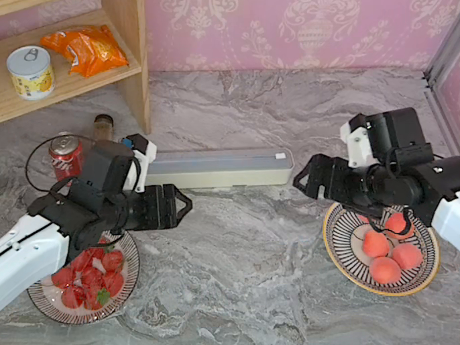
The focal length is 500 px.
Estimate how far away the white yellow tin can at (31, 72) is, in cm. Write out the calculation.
Opposite edges: (31, 45), (31, 100)
Actual size ≈ 9.7 cm
Size in the image = 100 − 45 = 55 px
Distance from the camera = focal length × actual size ÷ size in the image = 500 × 9.7 ÷ 55 = 88.2 cm
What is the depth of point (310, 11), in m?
1.12
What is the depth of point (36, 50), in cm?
89.0
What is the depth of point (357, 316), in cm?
86.5
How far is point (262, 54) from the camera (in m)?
1.22
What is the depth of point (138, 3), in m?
0.83
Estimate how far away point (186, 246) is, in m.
0.94
